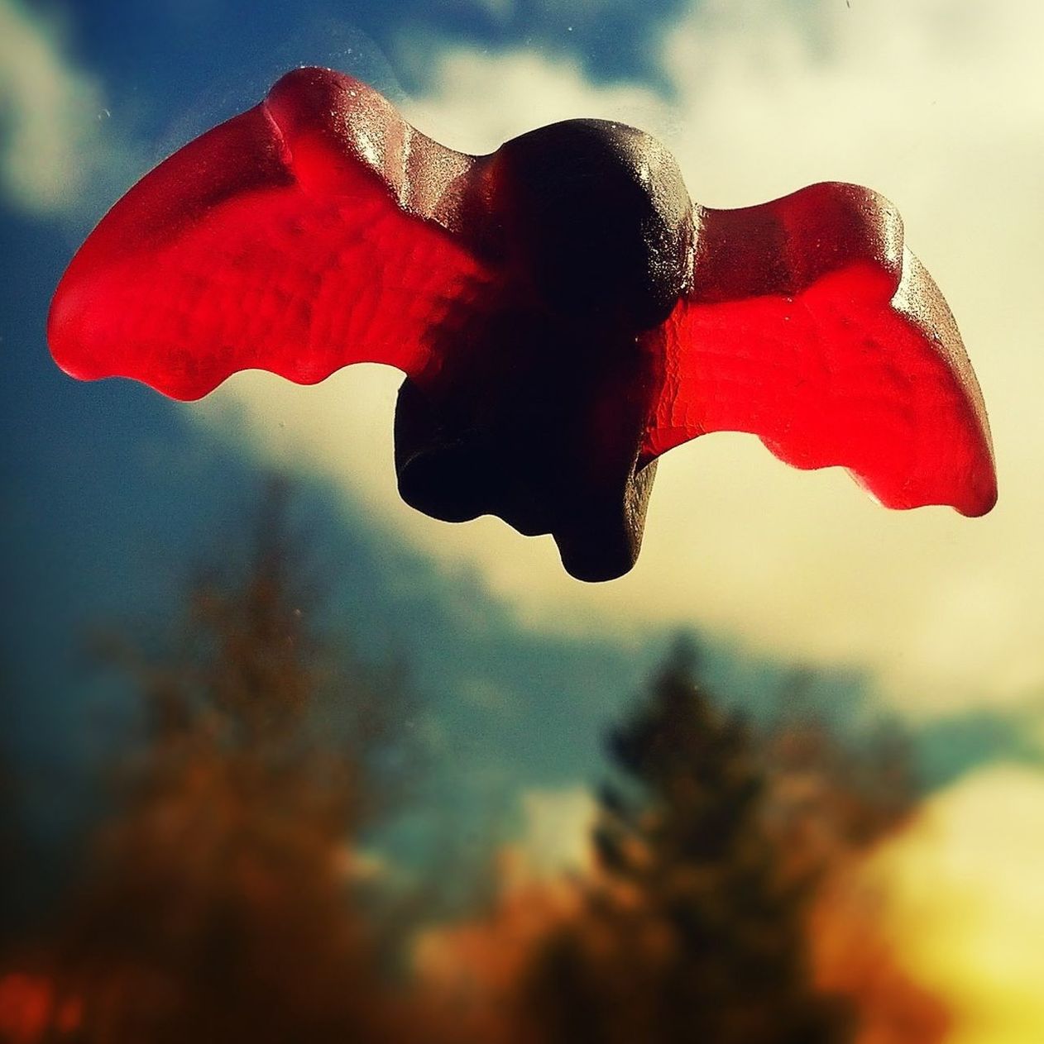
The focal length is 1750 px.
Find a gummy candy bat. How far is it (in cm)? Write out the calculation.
Pixel: (531, 310)
Edge pixels: (92, 237), (977, 390)
Size in the image = √((977 - 92)² + (390 - 237)²) = 898 px
Physical size ≈ 4.2 cm
Depth = focal length · physical size / size in the image = 1750 · 4.2 / 898 = 8.2 cm
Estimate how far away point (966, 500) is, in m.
0.087
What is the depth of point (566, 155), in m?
0.078
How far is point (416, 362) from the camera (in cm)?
8.5
